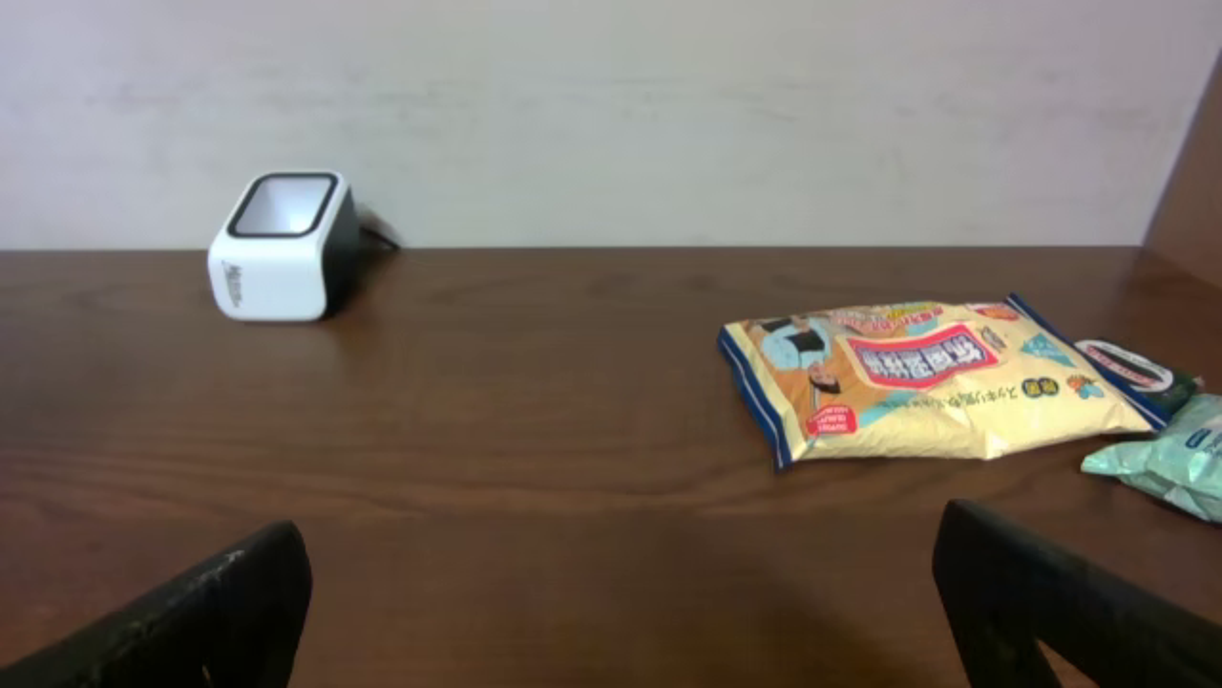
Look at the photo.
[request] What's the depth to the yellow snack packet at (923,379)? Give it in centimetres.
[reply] 36.4 cm
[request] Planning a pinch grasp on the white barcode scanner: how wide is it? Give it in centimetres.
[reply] 10.9 cm
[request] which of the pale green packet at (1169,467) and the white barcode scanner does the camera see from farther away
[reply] The white barcode scanner
